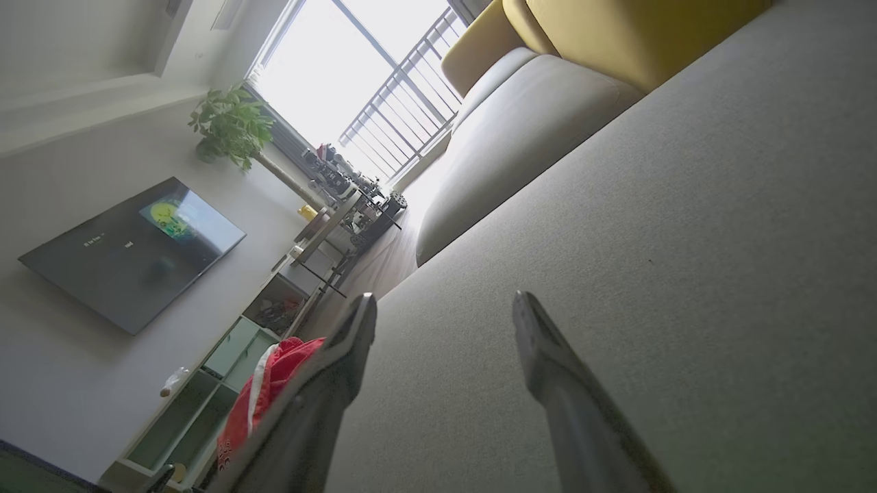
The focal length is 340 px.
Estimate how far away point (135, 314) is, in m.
2.098
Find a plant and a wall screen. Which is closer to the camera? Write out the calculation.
Plant: pixel (230, 127), depth ≈ 316.4 cm
Wall screen: pixel (131, 249), depth ≈ 227.0 cm
Compare the depths: 227.0 < 316.4
Answer: wall screen
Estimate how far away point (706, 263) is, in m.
0.194
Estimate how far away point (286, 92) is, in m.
3.963
